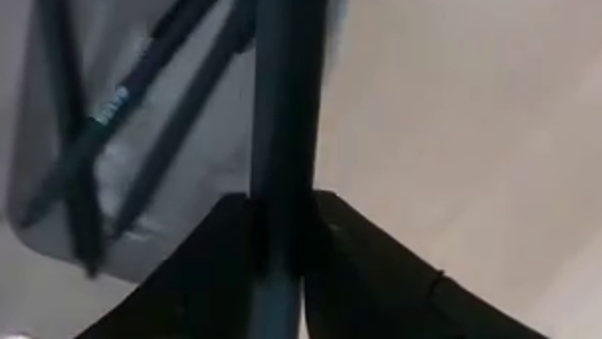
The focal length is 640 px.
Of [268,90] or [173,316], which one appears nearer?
[173,316]

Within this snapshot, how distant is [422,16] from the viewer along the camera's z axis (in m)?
0.256

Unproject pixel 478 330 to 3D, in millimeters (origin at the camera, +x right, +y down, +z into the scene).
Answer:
(17, 15, 66)

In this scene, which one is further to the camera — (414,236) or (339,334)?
(414,236)

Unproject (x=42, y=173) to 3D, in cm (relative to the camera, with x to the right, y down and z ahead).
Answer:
(-12.2, 0.2, 29.0)

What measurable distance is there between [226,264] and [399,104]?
7.86 inches

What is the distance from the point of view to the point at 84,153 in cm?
28.5

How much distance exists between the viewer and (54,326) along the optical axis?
0.315m

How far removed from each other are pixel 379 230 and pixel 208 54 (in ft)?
0.623

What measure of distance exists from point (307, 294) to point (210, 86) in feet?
0.601

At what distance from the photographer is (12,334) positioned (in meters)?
0.317

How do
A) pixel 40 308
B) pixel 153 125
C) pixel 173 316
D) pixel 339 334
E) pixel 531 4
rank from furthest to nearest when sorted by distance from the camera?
1. pixel 40 308
2. pixel 153 125
3. pixel 531 4
4. pixel 339 334
5. pixel 173 316

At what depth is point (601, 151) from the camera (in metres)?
0.268

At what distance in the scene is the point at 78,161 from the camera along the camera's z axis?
0.941 ft

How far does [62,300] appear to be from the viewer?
31.1cm

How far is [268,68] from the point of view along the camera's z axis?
0.317 feet

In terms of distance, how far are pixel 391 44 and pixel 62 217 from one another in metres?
0.170

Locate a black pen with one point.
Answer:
(288, 50)
